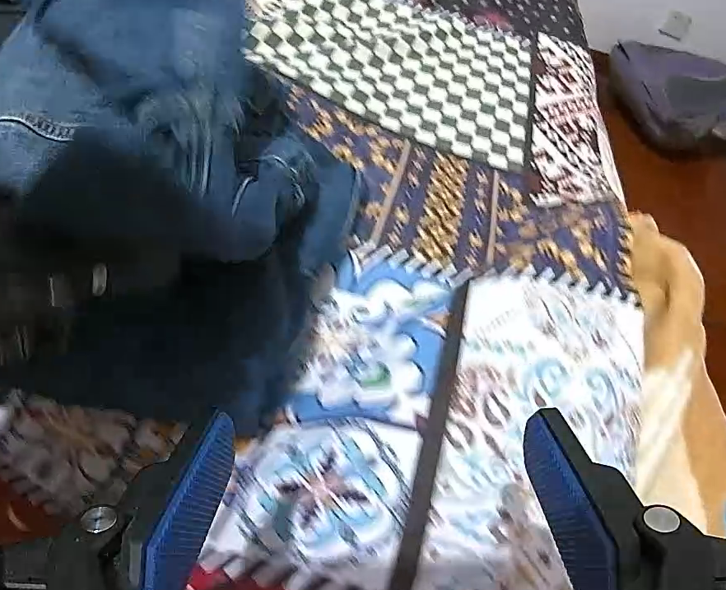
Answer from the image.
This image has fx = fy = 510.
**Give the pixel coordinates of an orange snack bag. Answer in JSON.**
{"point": null}

**please estimate depth for the tan blanket
(Unit: cm) Answer in JSON.**
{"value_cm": 26.1}

**Give a pixel on the bedspread, and its distance along the optical axis in cm. Answer in JSON.**
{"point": [473, 373], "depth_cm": 20.6}

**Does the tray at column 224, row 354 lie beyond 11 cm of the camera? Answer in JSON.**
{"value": null}

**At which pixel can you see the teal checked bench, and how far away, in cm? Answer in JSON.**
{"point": null, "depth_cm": null}

